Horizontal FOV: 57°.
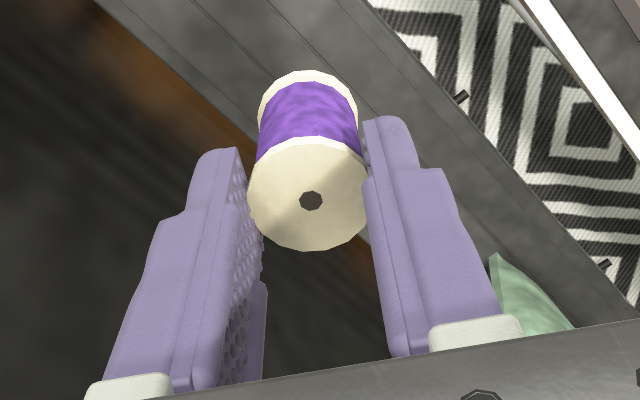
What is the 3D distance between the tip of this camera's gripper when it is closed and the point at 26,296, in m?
0.41

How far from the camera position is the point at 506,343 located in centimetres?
6.5

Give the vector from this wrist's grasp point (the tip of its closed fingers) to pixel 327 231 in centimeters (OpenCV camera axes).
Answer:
(0.5, 1.4, -0.3)

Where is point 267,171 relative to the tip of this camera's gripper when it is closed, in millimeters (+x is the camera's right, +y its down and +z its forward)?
(-10, -1, -13)

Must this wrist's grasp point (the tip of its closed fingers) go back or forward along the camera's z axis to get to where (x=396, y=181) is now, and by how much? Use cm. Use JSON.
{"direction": "back", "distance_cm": 3.8}

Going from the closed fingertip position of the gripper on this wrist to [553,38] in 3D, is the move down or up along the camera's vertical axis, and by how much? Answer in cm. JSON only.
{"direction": "up", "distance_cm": 13.5}

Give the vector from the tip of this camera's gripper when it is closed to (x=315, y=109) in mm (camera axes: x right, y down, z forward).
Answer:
(1, -19, 3)

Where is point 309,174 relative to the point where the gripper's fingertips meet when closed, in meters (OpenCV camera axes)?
(0.000, -0.001, -0.012)

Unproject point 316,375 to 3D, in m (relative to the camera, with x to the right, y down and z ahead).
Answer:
(0.000, 0.020, 0.067)

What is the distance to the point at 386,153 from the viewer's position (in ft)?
0.42

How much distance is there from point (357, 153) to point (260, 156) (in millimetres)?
25

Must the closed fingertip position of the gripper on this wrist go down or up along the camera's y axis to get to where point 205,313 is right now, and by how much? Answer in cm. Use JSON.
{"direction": "down", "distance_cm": 2.4}

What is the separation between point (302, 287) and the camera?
844 mm

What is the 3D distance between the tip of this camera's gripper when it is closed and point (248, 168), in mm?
809

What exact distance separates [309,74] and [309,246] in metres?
0.06

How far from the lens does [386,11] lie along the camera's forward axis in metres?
1.23

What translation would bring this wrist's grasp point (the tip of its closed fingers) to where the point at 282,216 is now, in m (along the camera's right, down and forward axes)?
(-0.007, 0.010, -0.006)

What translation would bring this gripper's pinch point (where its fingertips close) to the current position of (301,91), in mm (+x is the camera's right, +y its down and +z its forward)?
(-3, -26, 15)

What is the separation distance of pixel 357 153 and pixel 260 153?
0.082 ft

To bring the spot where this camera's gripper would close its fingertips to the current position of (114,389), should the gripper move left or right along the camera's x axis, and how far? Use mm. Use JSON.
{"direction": "left", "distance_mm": 26}
